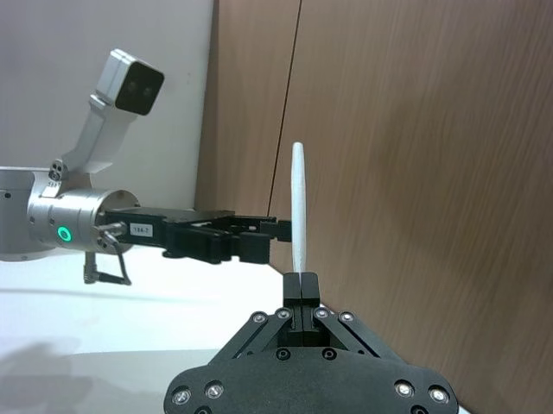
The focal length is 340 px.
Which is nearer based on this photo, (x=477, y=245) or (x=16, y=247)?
(x=16, y=247)

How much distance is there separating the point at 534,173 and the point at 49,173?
1.567 ft

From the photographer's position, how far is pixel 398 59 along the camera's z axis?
1.515ft

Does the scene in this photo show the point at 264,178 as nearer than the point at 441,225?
No

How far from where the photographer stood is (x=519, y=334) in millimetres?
376

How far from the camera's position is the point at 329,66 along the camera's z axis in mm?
562

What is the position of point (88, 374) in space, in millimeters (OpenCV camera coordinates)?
(-221, 196, 392)

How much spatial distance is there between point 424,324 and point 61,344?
48.0cm

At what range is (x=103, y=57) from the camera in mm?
747

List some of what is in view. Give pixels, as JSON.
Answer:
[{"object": "straw", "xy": [297, 208]}]

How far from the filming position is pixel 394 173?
0.48 m

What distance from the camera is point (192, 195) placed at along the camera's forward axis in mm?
996

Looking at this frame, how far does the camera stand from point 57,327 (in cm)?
45.6

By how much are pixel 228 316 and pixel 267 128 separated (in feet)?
1.26

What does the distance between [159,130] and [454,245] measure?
2.400 feet

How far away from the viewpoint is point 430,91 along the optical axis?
1.415ft

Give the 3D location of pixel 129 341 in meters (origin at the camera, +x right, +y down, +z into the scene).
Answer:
(-0.201, 0.181, 0.454)

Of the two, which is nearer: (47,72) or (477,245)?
(477,245)
